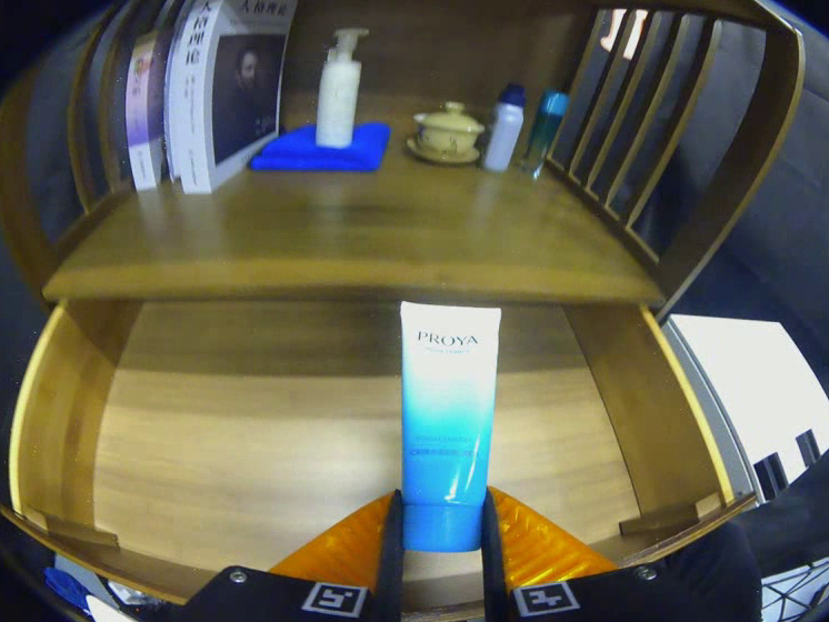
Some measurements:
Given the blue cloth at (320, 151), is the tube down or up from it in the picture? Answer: down
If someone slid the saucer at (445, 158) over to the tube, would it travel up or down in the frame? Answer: down
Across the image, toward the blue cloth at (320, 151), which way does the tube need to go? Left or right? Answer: left
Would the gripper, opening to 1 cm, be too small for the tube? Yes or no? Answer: yes
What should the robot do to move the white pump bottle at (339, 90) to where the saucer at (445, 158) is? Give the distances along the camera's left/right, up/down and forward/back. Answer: right: 11.2 cm, down: 6.9 cm, forward: 7.7 cm
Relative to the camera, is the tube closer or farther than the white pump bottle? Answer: closer
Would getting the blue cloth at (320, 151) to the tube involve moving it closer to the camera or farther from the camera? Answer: closer
